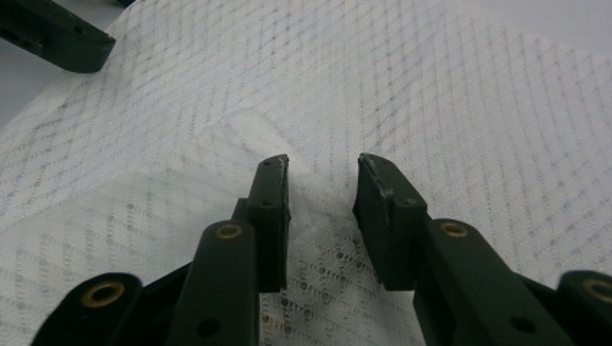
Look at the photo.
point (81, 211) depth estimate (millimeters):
118
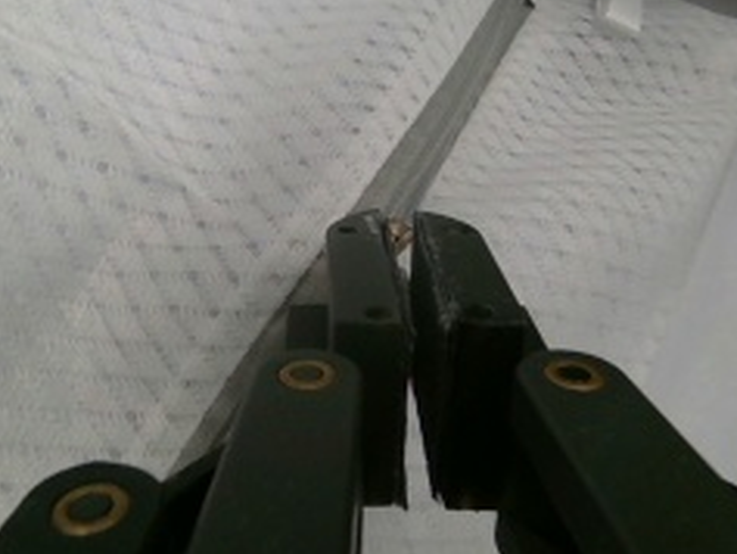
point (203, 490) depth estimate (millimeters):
66
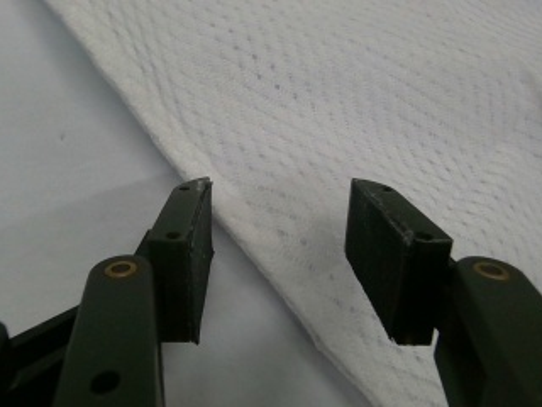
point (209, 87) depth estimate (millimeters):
127
